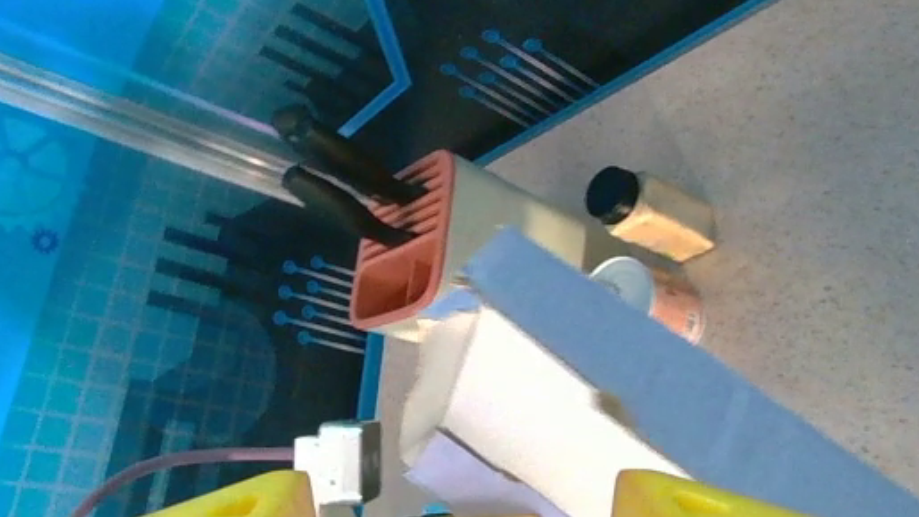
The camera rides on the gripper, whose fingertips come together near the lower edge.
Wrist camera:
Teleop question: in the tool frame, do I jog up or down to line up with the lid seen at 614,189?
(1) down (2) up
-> 1
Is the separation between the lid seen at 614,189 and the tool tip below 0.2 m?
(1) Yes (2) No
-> 2
